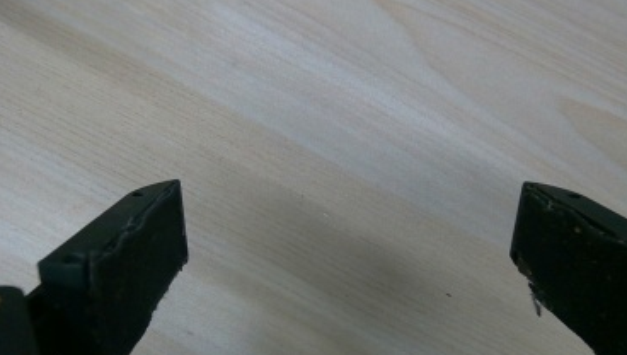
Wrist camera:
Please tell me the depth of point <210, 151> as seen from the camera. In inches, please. 5.4 inches
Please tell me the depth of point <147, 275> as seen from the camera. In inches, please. 3.0 inches
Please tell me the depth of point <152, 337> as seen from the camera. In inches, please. 5.0 inches
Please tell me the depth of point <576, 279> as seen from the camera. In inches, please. 2.8 inches
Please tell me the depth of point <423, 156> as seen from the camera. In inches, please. 5.6 inches
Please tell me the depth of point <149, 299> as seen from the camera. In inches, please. 3.0 inches
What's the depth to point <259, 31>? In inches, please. 5.7 inches
